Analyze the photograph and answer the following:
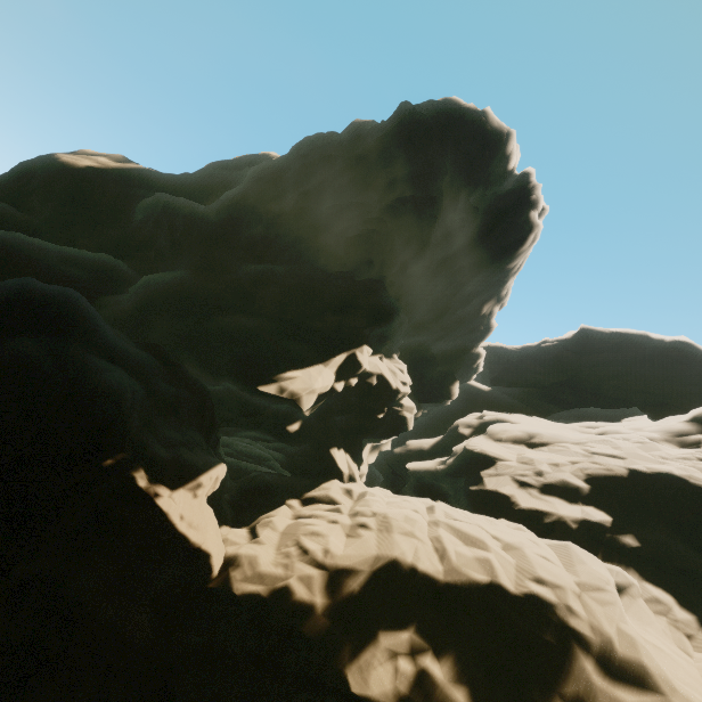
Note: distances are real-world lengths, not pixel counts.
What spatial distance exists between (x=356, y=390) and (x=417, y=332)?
13.1m

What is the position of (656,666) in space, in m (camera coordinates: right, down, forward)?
(7.45, 7.67, 8.78)

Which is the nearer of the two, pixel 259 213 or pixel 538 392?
pixel 259 213

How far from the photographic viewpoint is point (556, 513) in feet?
46.8

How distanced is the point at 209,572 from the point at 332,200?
60.0ft

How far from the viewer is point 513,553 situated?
11465 millimetres

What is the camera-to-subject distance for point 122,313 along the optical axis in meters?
14.6

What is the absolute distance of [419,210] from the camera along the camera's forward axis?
19.9 m

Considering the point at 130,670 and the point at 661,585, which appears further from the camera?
the point at 661,585

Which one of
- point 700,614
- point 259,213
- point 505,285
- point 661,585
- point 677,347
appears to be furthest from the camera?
point 677,347

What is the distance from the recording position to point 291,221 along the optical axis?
2098 centimetres

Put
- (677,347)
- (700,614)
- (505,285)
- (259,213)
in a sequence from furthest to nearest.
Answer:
(677,347) → (505,285) → (259,213) → (700,614)

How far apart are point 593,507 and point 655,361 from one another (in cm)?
3657

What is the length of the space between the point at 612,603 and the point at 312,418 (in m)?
11.1

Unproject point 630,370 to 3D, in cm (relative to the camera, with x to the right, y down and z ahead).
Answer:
(3318, 236, 4298)

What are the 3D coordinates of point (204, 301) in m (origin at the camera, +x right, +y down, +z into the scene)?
(-6.00, -2.03, 15.01)

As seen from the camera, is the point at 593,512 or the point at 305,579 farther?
the point at 593,512

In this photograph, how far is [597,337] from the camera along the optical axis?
4368cm

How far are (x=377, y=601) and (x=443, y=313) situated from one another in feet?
70.5

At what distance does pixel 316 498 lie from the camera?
13772mm

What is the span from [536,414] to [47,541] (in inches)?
1615

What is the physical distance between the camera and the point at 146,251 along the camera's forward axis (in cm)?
2291

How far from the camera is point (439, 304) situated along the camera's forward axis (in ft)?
89.3
